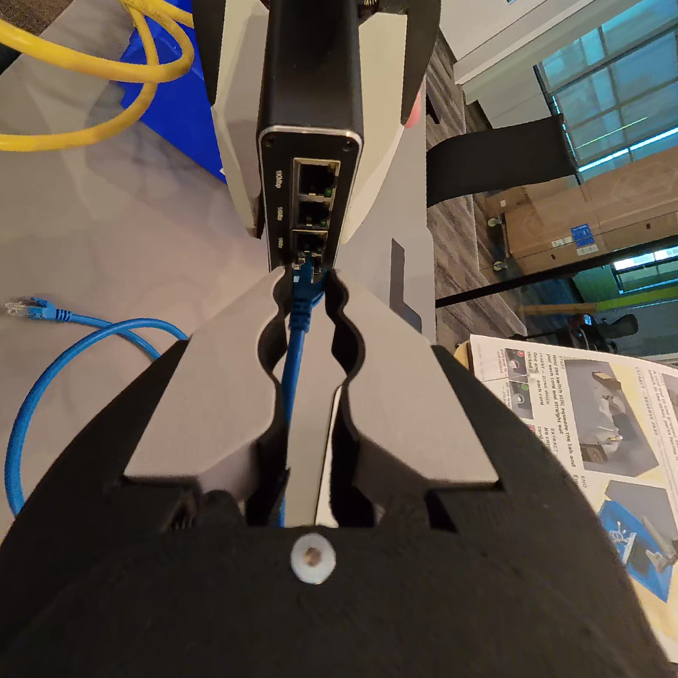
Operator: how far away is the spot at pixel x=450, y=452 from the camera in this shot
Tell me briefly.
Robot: The distance between the lens and the spot at pixel x=450, y=452 is 7.2 centimeters.
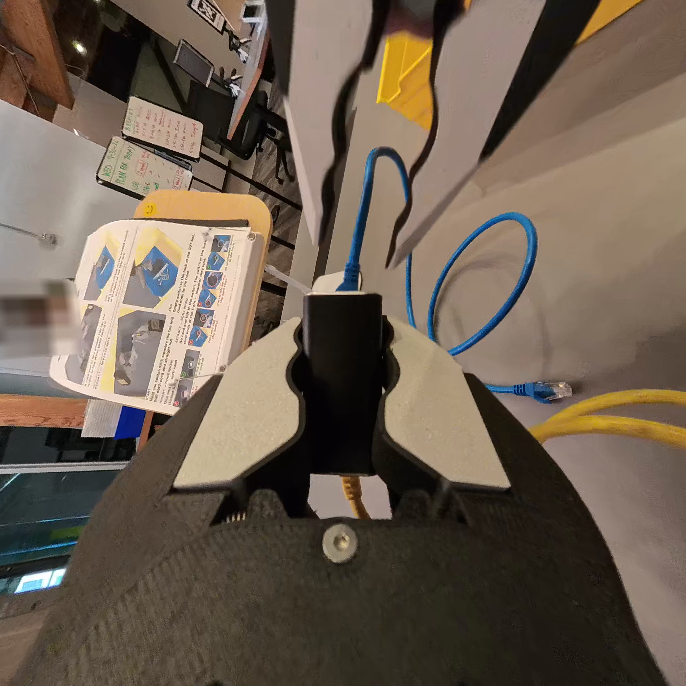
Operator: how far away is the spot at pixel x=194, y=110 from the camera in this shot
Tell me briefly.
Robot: The distance between the lens and the spot at pixel x=194, y=110 is 276.7 centimeters.
